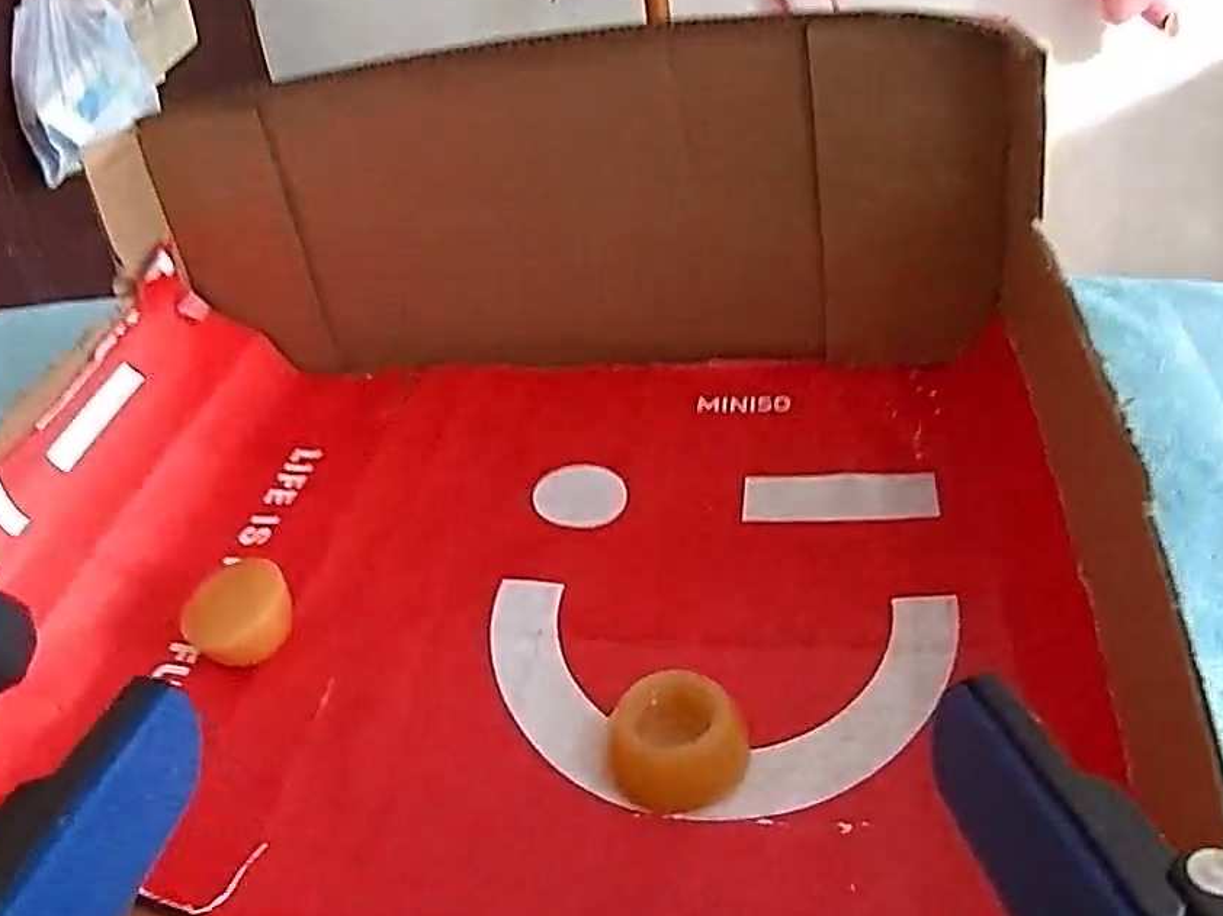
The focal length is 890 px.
If a bug swapped left and right in a detector, which object would it wrongly call the right one, the orange lid or the orange cup?
=> The orange lid.
Does the right side of the frame lie nearer to the cardboard tray at (1114, 439) than the left side does?
=> Yes.
After rotating the photo 90 degrees clockwise, is the orange lid lower or higher than the orange cup?
=> Higher.
